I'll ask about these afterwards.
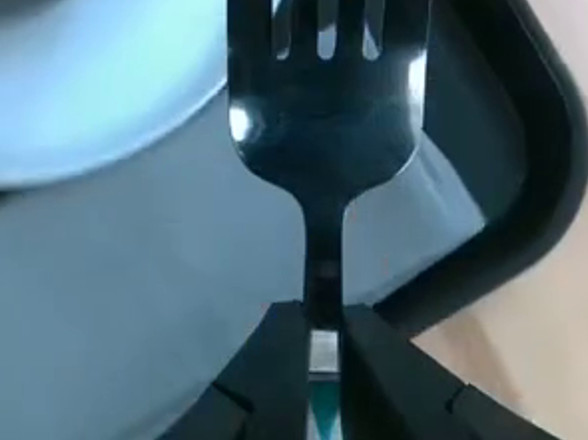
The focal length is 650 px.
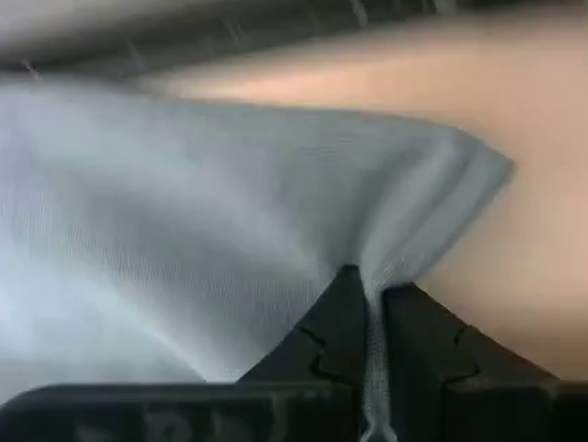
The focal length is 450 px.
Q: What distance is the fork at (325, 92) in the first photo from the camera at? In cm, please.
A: The camera is separated from the fork at (325, 92) in the first photo by 10.9 centimetres.
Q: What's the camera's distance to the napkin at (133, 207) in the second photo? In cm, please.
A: The depth of the napkin at (133, 207) in the second photo is 12.7 centimetres.
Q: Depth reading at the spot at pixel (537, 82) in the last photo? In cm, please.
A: From where the picture was taken, the spot at pixel (537, 82) in the last photo is about 9.4 centimetres away.
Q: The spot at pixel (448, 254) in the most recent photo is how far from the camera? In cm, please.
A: The distance from the camera to the spot at pixel (448, 254) in the most recent photo comes out to 10.5 centimetres.
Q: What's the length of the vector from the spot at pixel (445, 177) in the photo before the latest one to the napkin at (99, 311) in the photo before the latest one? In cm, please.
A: The spot at pixel (445, 177) in the photo before the latest one and the napkin at (99, 311) in the photo before the latest one sit about 16.9 centimetres from each other.
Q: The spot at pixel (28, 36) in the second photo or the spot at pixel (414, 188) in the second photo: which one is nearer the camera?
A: When the spot at pixel (28, 36) in the second photo and the spot at pixel (414, 188) in the second photo are compared by distance to the camera, the closer is the spot at pixel (414, 188) in the second photo.
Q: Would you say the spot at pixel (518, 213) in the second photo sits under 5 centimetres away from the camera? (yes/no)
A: No.
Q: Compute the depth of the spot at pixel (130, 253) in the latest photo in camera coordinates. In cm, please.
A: The distance from the camera to the spot at pixel (130, 253) in the latest photo comes out to 12.8 centimetres.
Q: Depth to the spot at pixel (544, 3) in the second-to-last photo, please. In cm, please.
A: The range from the camera to the spot at pixel (544, 3) in the second-to-last photo is 32.8 centimetres.
